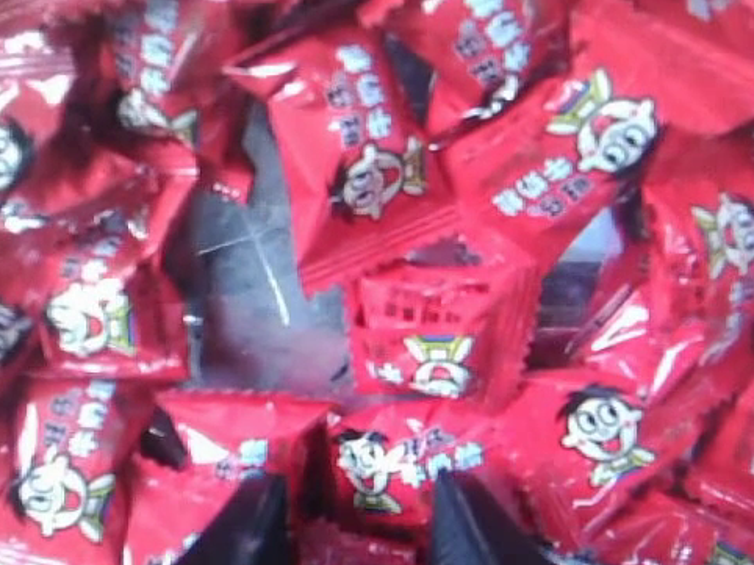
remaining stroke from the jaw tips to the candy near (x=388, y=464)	13 mm
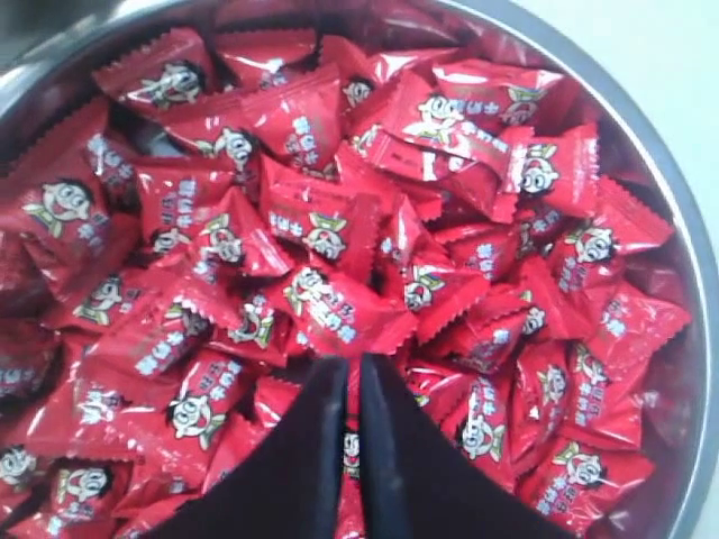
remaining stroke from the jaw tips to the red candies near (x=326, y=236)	45 mm
